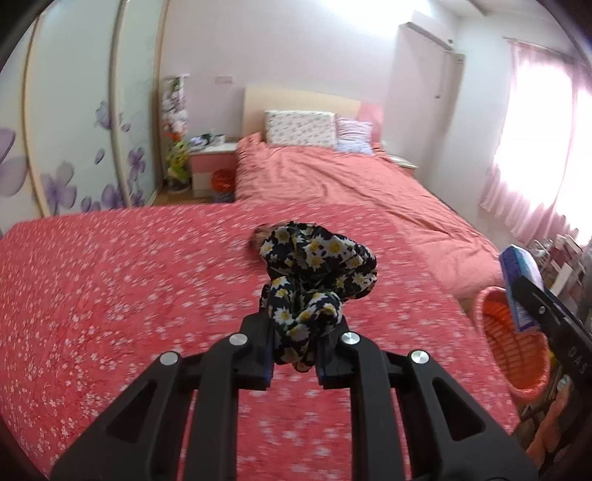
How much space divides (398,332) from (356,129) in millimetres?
2198

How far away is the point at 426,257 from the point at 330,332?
894 millimetres

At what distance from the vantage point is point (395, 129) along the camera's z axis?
2.281m

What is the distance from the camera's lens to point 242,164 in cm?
145.0

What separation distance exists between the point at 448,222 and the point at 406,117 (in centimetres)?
178.8

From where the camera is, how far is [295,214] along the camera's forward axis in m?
0.462

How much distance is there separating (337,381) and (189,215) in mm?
425

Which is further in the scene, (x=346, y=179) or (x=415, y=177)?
(x=415, y=177)

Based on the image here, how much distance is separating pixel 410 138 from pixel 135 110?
9.631 feet

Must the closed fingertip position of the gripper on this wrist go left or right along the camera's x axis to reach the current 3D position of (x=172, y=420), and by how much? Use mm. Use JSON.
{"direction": "left", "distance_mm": 34}

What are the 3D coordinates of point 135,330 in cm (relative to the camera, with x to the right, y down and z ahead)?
(-19.0, 10.5, 20.8)

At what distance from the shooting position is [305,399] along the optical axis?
18.5 centimetres

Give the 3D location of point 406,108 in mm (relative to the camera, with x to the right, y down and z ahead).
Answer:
(1326, -1591, 2128)

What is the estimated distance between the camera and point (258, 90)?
1.718 metres

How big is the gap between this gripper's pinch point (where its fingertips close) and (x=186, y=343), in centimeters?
16.5

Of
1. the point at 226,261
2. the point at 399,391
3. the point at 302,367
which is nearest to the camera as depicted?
the point at 399,391

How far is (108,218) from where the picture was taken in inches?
14.75

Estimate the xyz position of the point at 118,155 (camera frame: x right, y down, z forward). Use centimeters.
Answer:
(-115.8, -56.8, 108.6)

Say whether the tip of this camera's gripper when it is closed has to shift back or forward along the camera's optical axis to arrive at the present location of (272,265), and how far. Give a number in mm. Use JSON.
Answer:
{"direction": "back", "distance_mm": 27}

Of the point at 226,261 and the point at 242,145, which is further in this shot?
the point at 242,145

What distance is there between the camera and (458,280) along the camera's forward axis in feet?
2.376

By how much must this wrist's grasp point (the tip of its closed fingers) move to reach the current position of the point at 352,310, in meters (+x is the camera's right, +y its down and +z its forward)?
(0.076, 0.055, 0.153)

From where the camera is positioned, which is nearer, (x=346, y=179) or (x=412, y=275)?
(x=412, y=275)

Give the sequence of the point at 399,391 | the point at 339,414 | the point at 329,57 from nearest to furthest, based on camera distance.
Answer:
the point at 399,391
the point at 339,414
the point at 329,57

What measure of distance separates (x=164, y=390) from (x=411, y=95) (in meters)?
3.013

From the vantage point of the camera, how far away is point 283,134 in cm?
181.0

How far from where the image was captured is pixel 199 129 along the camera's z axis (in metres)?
1.848
